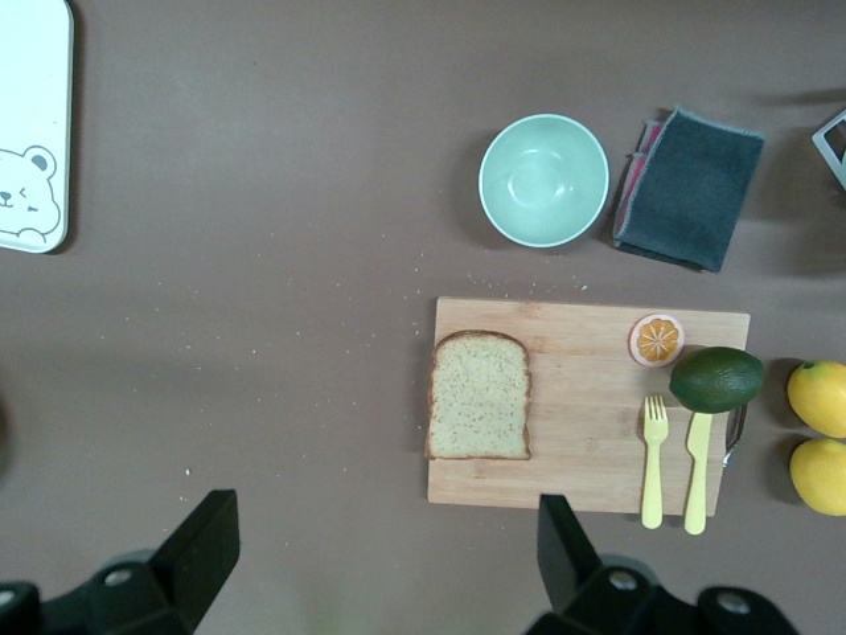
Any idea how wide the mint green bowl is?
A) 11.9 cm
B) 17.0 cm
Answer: A) 11.9 cm
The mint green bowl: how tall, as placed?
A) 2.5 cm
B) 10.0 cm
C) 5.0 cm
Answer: C) 5.0 cm
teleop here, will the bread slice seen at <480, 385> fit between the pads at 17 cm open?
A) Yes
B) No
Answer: A) Yes
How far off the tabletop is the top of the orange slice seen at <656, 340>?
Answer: 1.8 cm
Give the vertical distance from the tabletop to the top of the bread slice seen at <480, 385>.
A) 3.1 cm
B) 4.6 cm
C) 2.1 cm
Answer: A) 3.1 cm
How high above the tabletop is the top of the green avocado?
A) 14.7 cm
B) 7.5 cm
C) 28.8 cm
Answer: B) 7.5 cm
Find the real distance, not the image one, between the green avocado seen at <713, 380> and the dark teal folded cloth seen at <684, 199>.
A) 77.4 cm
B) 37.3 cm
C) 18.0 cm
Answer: C) 18.0 cm
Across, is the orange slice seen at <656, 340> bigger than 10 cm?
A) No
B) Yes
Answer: A) No
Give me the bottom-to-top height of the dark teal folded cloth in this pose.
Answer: 2.0 cm
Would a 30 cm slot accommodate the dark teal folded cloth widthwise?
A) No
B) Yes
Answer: B) Yes
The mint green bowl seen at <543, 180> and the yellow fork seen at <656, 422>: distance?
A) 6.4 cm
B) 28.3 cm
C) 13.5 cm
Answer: B) 28.3 cm
